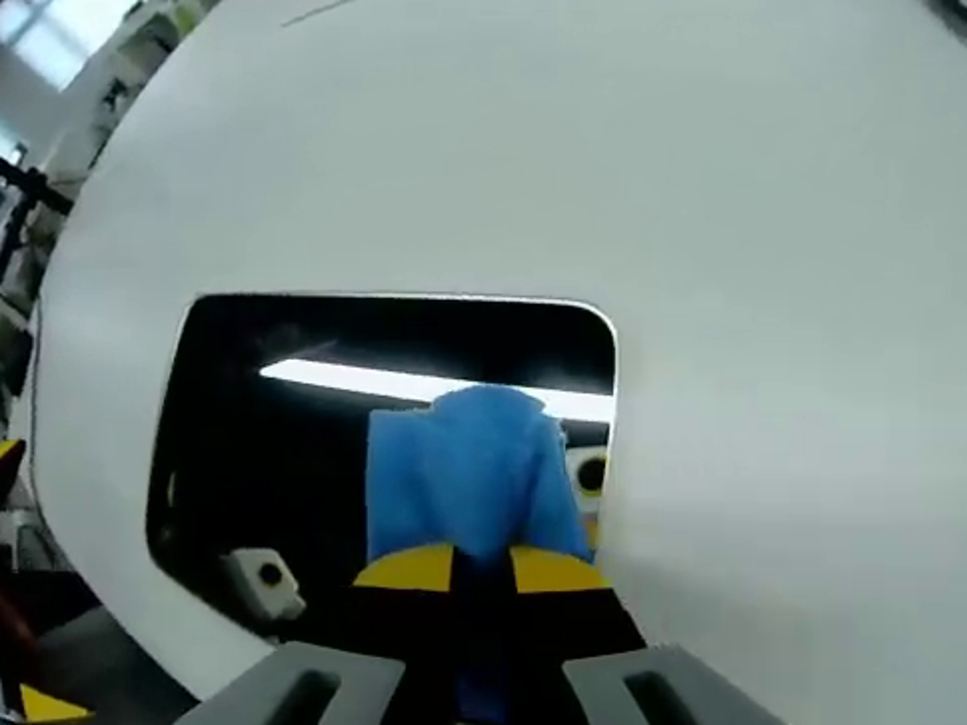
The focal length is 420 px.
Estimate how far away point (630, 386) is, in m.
0.135
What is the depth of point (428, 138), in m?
0.194
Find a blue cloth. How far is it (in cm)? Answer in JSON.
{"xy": [466, 472], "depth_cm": 10.9}
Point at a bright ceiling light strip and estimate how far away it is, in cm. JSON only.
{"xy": [568, 406], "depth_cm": 13.3}
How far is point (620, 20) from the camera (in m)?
0.186
